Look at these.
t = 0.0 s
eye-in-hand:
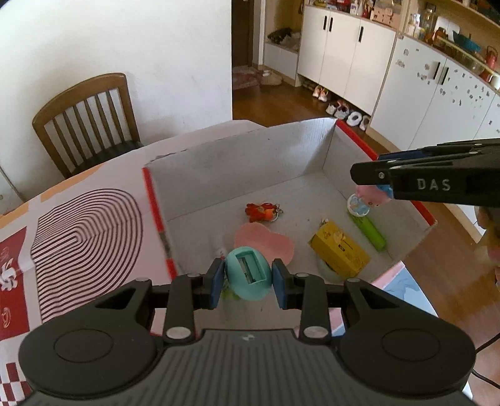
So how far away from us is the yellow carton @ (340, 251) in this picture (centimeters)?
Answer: roughly 25.1 cm
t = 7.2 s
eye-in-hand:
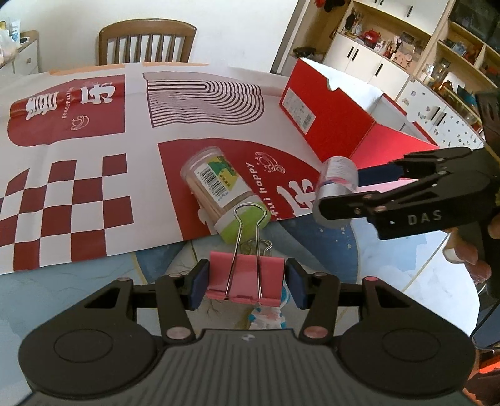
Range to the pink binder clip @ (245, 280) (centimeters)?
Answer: roughly 14.0 cm
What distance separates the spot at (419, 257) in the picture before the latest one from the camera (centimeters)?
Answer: roughly 112.1 cm
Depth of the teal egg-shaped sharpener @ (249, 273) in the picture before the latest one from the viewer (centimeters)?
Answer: roughly 14.6 cm
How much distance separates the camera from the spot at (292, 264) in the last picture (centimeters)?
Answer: roughly 12.8 cm
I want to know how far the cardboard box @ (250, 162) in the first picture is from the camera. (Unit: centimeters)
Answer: roughly 31.4 cm
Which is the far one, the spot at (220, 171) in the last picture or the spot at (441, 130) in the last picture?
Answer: the spot at (441, 130) in the last picture
